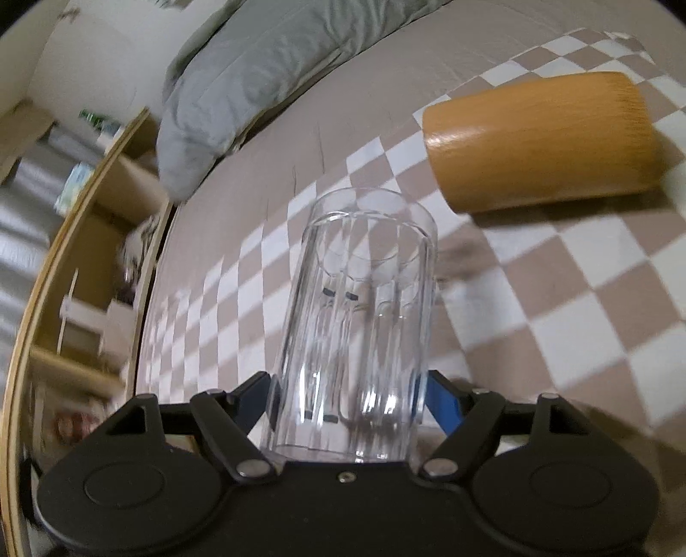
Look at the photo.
Q1. At what distance from the camera does point (360,235) appear? Tell me briefly.
A1. It's about 4.2 inches away.

Q2. Please report the distance between the lens and the wooden cup @ (540,142). Tell me briefly. (Use "NOT_FOUND" if it's out of view.)
A2. 4.5 inches from the camera.

